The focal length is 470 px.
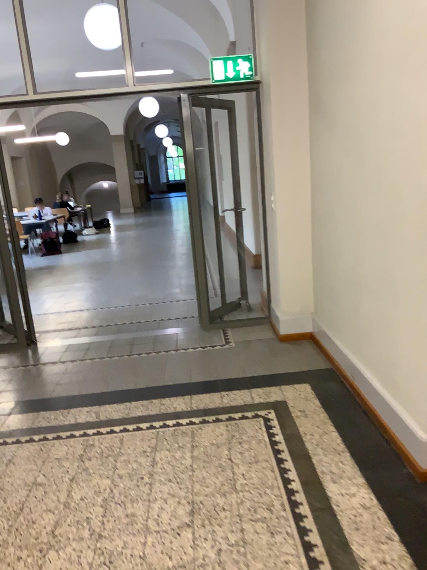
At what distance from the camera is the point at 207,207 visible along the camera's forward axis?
169 inches

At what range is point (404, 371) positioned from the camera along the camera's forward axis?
230 centimetres

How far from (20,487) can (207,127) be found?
3064mm

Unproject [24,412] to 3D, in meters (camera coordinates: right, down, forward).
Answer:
(-1.24, 0.88, 3.12)

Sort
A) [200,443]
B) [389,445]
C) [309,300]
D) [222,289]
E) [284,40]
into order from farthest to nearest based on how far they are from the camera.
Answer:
[222,289], [309,300], [284,40], [200,443], [389,445]

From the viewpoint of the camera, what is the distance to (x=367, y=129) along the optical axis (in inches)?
97.8

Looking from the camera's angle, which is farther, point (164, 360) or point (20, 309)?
point (20, 309)

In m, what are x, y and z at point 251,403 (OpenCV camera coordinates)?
(0.25, 0.79, 3.01)

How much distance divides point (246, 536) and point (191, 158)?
3.09 m

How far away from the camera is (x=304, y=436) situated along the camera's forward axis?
258 cm

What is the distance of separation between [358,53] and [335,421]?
2.02 metres

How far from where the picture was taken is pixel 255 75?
403cm

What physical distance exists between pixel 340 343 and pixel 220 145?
2020 millimetres

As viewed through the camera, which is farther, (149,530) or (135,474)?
(135,474)

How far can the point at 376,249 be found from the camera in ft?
8.28

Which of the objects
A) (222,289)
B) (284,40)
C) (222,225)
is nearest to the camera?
(284,40)

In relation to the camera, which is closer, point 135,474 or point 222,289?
point 135,474

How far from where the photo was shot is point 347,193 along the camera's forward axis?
114 inches

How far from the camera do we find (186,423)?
2822mm

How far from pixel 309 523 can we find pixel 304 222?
2424mm

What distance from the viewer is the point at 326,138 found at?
3.21 meters

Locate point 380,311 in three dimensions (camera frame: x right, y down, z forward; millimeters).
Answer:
(900, 177, 2537)

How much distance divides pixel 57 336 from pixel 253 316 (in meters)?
1.89
